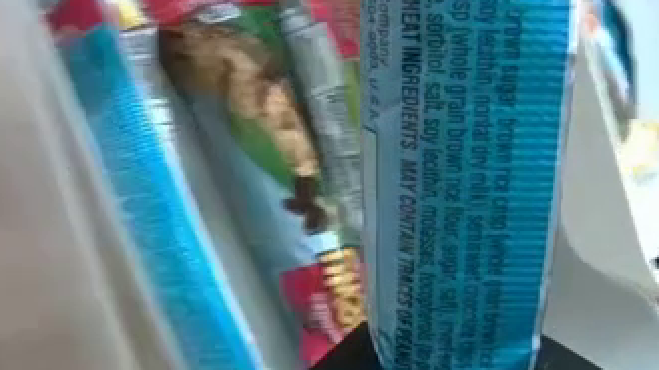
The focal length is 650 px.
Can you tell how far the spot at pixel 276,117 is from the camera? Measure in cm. approximately 18 cm
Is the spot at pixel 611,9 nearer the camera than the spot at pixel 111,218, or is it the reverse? the spot at pixel 111,218
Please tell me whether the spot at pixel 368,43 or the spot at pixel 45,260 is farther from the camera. the spot at pixel 45,260
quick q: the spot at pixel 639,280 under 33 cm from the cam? yep
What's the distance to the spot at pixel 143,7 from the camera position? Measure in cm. approximately 18 cm
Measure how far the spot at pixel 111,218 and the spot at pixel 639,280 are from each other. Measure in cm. approximately 15 cm
